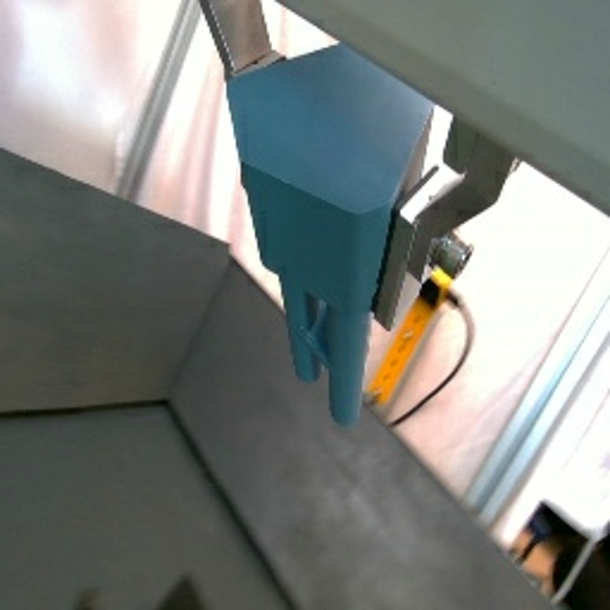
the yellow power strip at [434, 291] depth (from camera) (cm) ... 52.9
